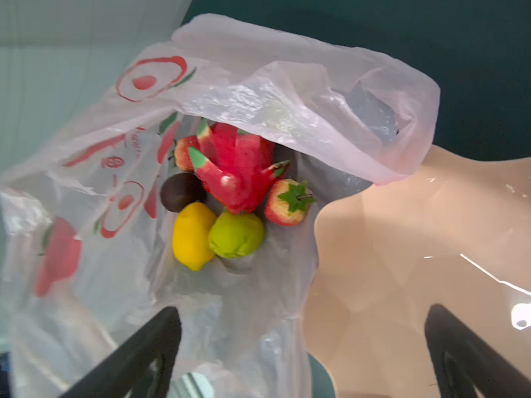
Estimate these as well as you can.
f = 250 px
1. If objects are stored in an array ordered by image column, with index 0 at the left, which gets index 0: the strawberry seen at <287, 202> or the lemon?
The lemon.
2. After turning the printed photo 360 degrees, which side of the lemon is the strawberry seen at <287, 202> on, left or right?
Right.
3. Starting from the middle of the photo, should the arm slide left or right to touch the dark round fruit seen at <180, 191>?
Left.
